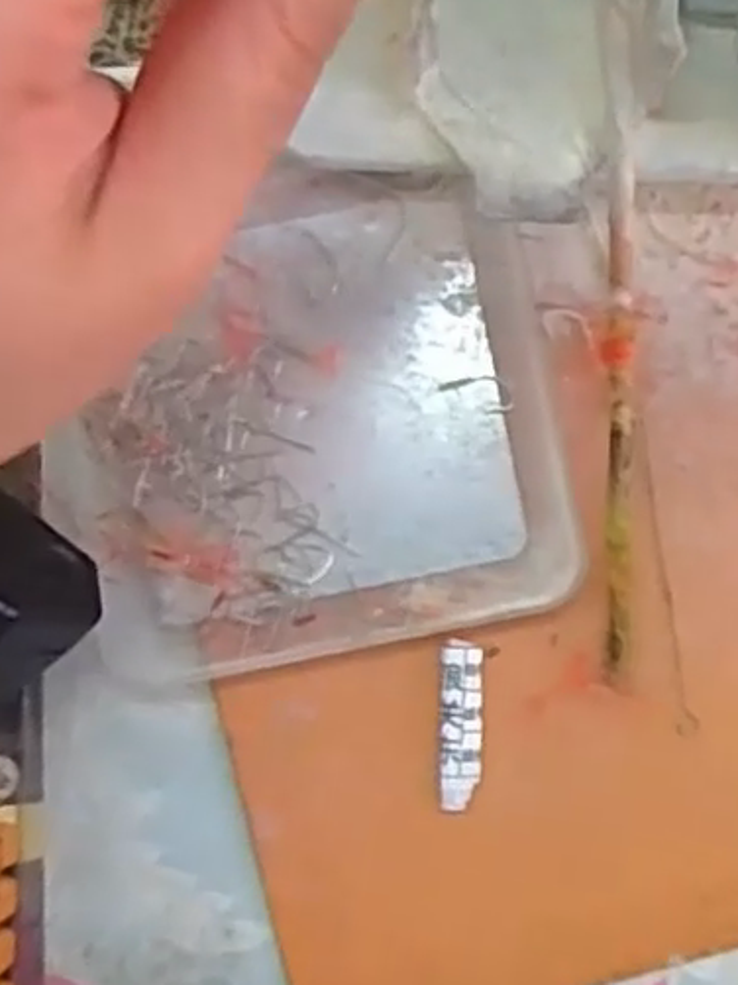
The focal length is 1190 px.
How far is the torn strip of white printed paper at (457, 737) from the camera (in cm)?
26.1
